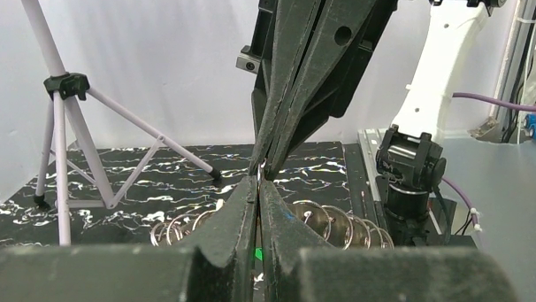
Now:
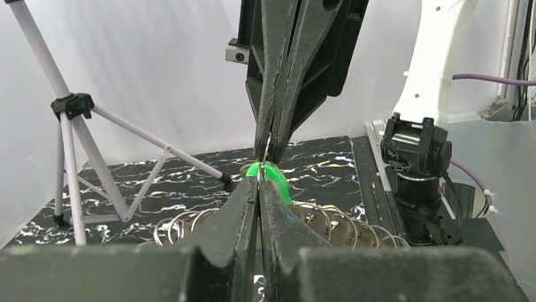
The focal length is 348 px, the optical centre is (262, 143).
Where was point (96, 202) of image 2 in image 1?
[80, 185]
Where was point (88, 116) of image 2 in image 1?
[83, 98]
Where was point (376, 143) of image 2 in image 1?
[368, 151]
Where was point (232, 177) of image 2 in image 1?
[222, 172]
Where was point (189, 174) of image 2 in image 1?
[178, 165]
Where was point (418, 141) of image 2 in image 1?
[414, 155]
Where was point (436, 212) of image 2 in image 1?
[423, 226]
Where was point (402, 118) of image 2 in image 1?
[400, 130]
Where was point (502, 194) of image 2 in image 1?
[487, 213]
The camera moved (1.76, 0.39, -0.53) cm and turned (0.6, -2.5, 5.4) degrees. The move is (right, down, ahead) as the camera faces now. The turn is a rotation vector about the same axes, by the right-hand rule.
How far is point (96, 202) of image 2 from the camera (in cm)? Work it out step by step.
In image 1: (80, 185)
Lens distortion: small
Without the rotation = (80, 185) rotated by (-0.6, 2.5, -5.4) degrees = (103, 204)
Disparity in x = 103 − 96 = 7 px, too small to triangulate
Depth by eye ≈ 76.1 cm
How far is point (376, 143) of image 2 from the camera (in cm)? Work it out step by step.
In image 1: (368, 151)
Lens distortion: small
Without the rotation = (368, 151) rotated by (-0.6, 2.5, -5.4) degrees = (385, 144)
Disparity in x = 385 − 376 = 9 px, too small to triangulate
Depth by eye ≈ 73.9 cm
